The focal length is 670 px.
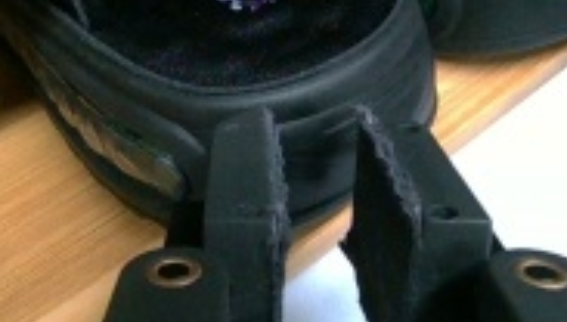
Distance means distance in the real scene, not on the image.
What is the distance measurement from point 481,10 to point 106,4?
0.265 ft

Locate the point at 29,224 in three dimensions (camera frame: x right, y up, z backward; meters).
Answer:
(-0.052, -0.013, -0.136)

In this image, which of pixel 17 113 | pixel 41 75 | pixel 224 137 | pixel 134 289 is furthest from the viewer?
pixel 17 113

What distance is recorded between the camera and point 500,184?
15.1 cm

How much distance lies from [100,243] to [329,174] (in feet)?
0.181

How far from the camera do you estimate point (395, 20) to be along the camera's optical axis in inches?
4.14

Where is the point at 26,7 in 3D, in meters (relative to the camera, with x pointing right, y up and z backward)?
(-0.048, 0.029, -0.122)

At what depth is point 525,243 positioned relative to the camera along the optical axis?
143 millimetres

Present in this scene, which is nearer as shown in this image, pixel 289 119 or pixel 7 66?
pixel 289 119

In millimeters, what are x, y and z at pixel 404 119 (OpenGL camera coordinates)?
(20, 7, -110)

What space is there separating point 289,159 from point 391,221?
2.4 centimetres

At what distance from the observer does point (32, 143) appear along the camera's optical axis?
0.147 m

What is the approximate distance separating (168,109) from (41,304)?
0.054 metres

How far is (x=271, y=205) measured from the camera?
0.241 feet

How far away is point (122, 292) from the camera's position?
0.065 m

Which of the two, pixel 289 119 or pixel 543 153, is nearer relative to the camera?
pixel 289 119

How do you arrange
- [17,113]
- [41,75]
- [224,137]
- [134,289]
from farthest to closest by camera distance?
[17,113] → [41,75] → [224,137] → [134,289]

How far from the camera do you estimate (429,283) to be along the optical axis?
2.91 inches

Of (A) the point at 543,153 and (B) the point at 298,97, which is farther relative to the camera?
(A) the point at 543,153

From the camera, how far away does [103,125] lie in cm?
10.2

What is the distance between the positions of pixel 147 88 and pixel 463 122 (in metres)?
0.078

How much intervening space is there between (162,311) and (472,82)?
110mm

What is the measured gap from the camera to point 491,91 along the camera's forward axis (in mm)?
153
